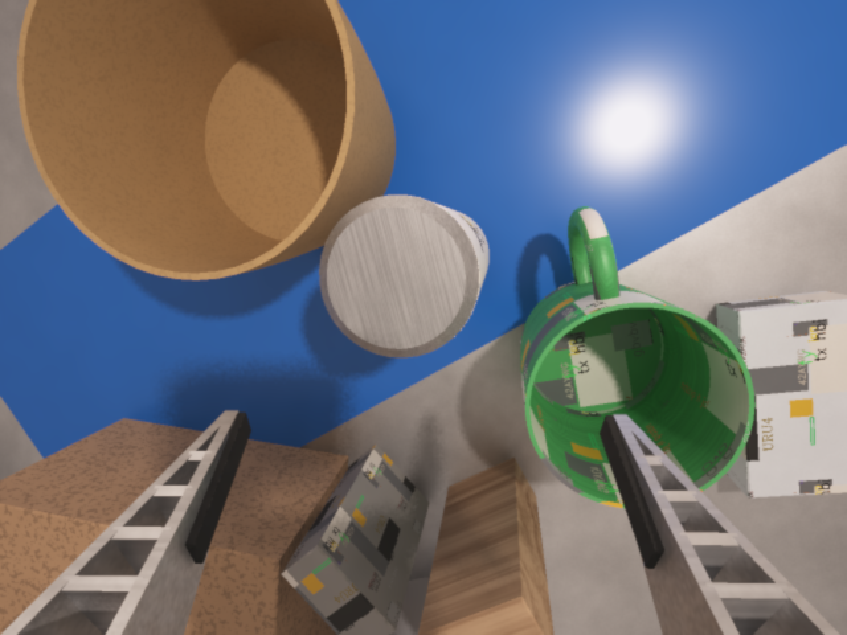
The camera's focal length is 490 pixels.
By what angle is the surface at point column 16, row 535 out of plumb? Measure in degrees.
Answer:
roughly 90 deg
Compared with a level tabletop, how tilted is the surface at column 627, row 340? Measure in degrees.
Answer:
roughly 0 deg
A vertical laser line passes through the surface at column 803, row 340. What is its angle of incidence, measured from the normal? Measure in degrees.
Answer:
roughly 0 deg
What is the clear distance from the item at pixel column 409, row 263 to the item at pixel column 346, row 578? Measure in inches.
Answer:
roughly 3.9 inches
